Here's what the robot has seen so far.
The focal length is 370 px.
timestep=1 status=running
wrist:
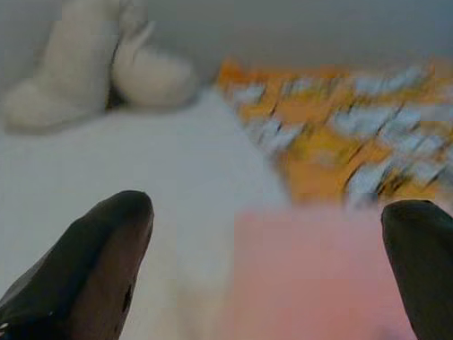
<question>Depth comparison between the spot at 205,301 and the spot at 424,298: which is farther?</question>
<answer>spot at 205,301</answer>
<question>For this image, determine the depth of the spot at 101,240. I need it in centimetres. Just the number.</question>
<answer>7.1</answer>
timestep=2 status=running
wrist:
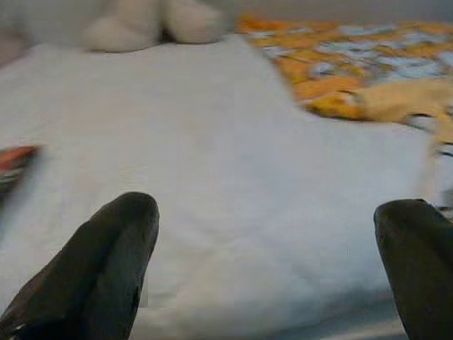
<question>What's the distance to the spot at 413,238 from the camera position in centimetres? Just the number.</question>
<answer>7.9</answer>
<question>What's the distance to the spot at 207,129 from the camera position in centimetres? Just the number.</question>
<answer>58.5</answer>
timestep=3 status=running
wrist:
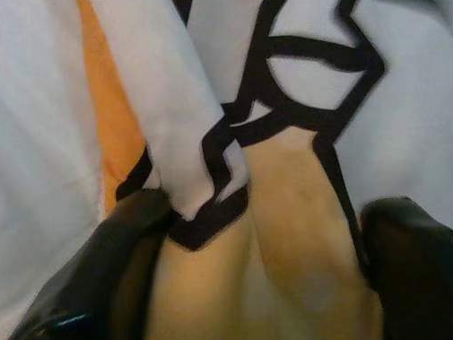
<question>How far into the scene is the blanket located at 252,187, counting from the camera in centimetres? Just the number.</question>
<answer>9.4</answer>
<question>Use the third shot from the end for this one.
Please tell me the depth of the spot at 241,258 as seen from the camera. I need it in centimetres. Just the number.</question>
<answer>37.5</answer>
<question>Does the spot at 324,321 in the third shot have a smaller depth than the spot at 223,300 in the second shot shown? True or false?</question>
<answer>true</answer>
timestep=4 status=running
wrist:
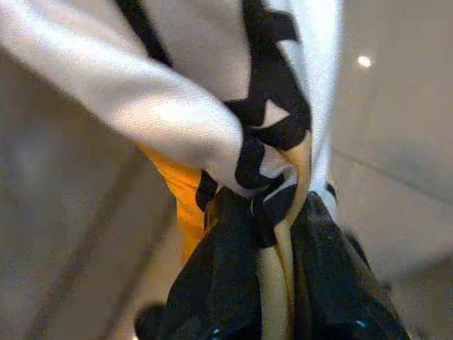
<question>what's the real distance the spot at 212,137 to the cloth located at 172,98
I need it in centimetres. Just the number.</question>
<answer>1.1</answer>
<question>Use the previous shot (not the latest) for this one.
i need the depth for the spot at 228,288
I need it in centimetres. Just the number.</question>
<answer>8.2</answer>
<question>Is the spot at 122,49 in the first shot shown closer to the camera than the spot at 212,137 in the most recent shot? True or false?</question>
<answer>false</answer>
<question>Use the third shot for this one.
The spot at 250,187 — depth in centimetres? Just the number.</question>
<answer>9.4</answer>
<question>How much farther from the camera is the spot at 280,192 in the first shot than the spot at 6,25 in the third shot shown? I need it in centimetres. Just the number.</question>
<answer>38.8</answer>
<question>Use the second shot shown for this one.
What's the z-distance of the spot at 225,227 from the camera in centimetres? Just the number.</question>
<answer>38.5</answer>
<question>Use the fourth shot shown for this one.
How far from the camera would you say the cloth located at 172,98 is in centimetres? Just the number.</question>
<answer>6.9</answer>
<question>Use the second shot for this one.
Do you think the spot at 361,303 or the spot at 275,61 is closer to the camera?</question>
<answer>spot at 361,303</answer>
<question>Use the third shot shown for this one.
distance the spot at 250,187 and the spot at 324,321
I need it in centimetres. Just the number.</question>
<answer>3.9</answer>
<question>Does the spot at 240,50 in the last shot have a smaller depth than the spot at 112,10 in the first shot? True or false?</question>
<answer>true</answer>
